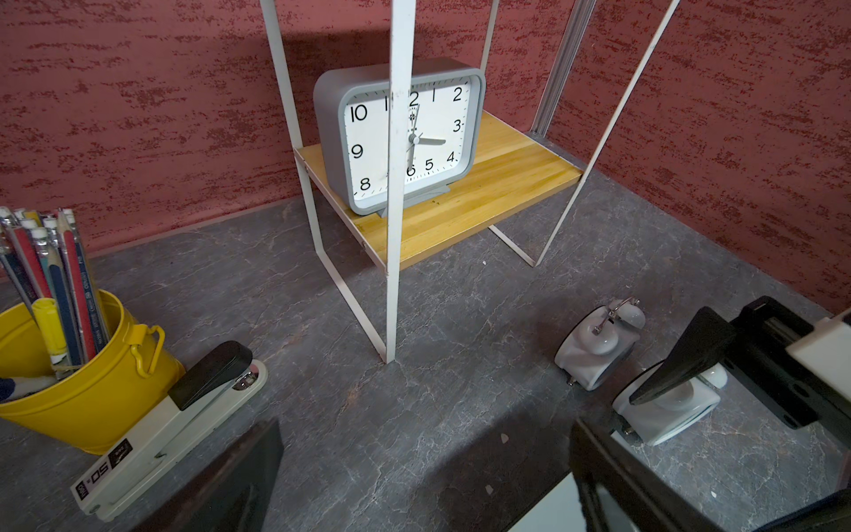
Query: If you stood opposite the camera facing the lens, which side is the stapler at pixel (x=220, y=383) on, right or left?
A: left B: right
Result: B
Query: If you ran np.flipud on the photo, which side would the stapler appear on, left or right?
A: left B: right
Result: A
